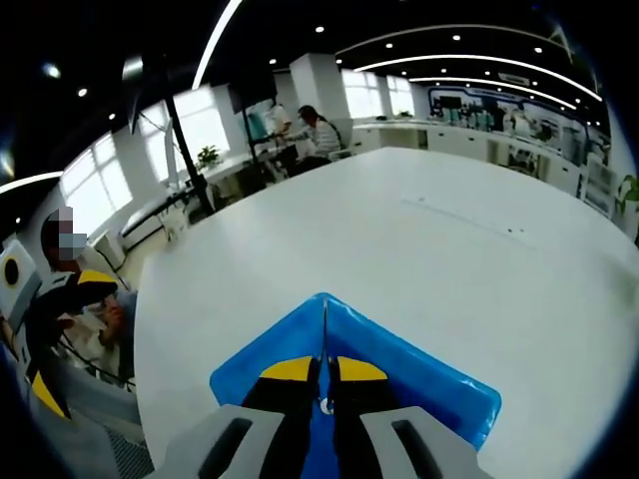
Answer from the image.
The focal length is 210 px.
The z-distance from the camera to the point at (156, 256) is 0.458 metres.
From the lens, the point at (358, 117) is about 4.298 metres away.
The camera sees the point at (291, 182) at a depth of 0.680 metres.
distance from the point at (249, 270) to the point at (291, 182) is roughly 0.456 metres
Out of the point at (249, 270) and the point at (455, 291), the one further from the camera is the point at (249, 270).
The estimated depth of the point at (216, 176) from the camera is 1.684 metres.
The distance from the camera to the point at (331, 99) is 3.090 metres.
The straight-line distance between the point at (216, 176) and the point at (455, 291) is 2.025 metres.
